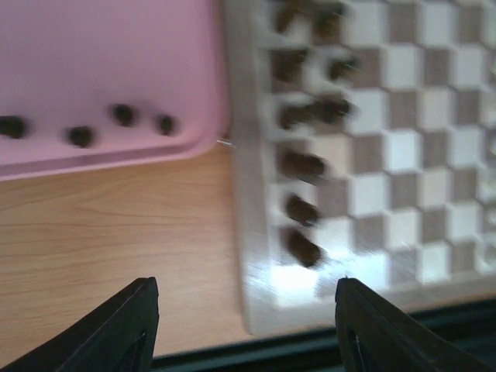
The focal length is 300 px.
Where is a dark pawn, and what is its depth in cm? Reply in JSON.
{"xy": [300, 211], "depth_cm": 18.3}
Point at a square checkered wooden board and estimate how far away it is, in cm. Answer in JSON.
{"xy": [405, 197], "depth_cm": 23.2}
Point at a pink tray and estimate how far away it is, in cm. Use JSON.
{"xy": [76, 58], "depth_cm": 20.1}
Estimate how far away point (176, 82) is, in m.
0.214
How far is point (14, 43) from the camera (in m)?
0.193
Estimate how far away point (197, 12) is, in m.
0.209
